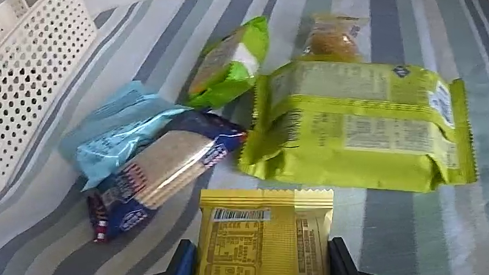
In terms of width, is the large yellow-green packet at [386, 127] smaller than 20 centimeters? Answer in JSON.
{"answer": true}
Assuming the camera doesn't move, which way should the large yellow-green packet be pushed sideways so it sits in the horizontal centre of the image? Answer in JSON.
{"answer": "left"}
